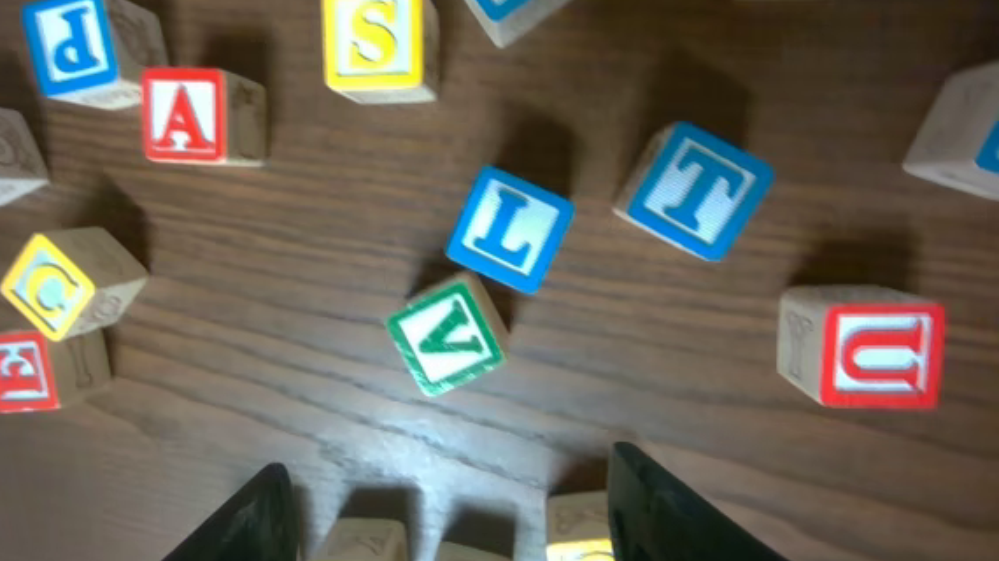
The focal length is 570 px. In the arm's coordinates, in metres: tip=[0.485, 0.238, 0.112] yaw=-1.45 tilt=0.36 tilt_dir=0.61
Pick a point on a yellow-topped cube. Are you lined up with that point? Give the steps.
Yellow-topped cube: pixel (76, 279)
Going straight down, the gripper lands at: (482, 374)
Gap right in the image ≈ -0.143 m
Gap up in the image ≈ 0.026 m
Image right, in the arm's axes = (cos(yaw), sin(yaw)) = (cos(-1.45), sin(-1.45)) = (0.121, -0.993)
Image up, in the arm's axes = (-sin(yaw), cos(yaw)) = (0.993, 0.121)
Move = gap right * image right + gap up * image up = -0.143 * (0.121, -0.993) + 0.026 * (0.993, 0.121) = (0.009, 0.145) m
New position = tip + move = (0.485, 0.238) + (0.009, 0.145) = (0.494, 0.383) m
Length of the move = sqrt(0.009^2 + 0.145^2) = 0.145 m
Lined up (within 0.02 m)? 0.145 >= 0.02, so no
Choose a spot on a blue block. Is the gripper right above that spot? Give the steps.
Blue block: pixel (516, 218)
Going straight down, the gripper lands at: (482, 374)
Gap right in the image ≈ 0.010 m
Gap up in the image ≈ 0.048 m
Image right, in the arm's axes = (cos(yaw), sin(yaw)) = (cos(-1.45), sin(-1.45)) = (0.121, -0.993)
Image up, in the arm's axes = (-sin(yaw), cos(yaw)) = (0.993, 0.121)
Move = gap right * image right + gap up * image up = 0.010 * (0.121, -0.993) + 0.048 * (0.993, 0.121) = (0.049, -0.004) m
New position = tip + move = (0.485, 0.238) + (0.049, -0.004) = (0.534, 0.234) m
Length of the move = sqrt(0.049^2 + (-0.004)^2) = 0.049 m
Lined up (within 0.02 m)? 0.049 >= 0.02, so no
